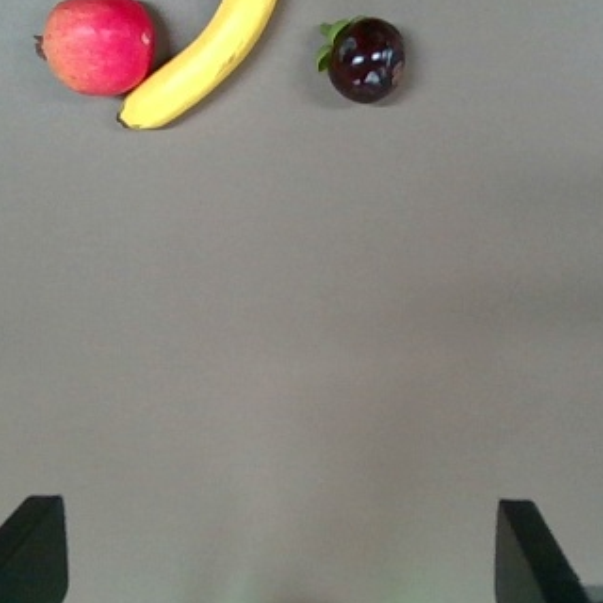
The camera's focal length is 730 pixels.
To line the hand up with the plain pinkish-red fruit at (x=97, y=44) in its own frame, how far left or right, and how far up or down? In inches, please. 6.0 in to the left, 7.2 in up
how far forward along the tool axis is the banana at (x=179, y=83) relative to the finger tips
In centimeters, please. 39.8 cm
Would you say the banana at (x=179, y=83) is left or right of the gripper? left
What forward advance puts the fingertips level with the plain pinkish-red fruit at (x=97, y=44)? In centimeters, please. 36.4 cm
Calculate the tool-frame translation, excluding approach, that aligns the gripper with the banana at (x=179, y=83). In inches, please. 3.9 in to the left, 6.3 in up
